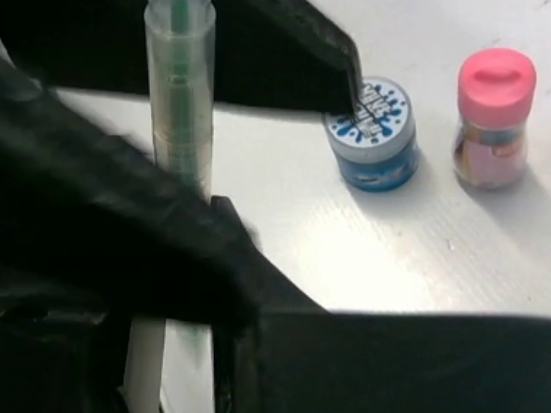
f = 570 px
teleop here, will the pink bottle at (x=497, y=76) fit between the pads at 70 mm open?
yes
